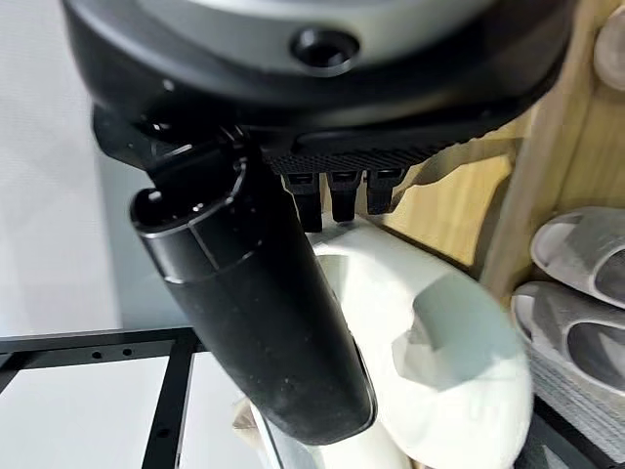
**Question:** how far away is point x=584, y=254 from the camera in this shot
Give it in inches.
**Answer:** 12.9 in

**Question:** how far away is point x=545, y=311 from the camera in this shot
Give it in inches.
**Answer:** 14.8 in

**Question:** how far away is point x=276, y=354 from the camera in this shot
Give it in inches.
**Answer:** 2.6 in

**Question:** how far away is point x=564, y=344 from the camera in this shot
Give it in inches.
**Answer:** 13.6 in

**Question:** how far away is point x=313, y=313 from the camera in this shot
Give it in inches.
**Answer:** 2.7 in

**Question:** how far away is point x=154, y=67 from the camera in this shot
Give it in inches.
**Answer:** 1.7 in

